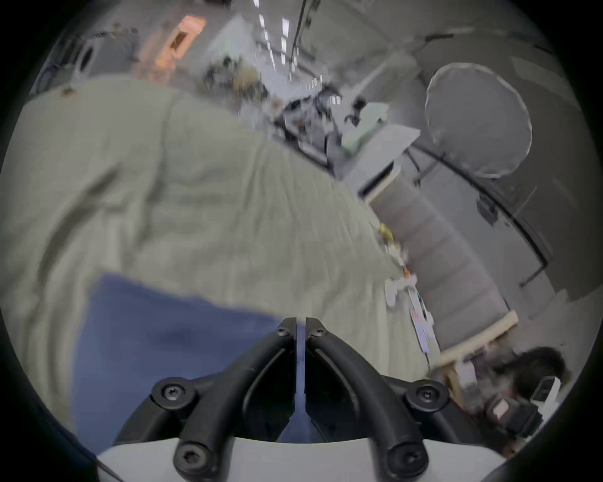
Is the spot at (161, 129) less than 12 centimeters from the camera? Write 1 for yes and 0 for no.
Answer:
0
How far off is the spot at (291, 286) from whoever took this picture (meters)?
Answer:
0.26
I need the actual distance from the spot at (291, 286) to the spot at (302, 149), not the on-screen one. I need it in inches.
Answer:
110
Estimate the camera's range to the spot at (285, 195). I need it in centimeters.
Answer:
45
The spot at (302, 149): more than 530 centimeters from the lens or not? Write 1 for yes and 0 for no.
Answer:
0
